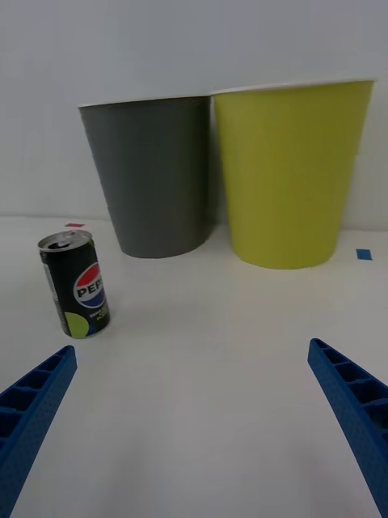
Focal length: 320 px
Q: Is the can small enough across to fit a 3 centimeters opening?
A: no
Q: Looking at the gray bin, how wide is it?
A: ~16 centimeters
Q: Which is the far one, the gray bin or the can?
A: the gray bin
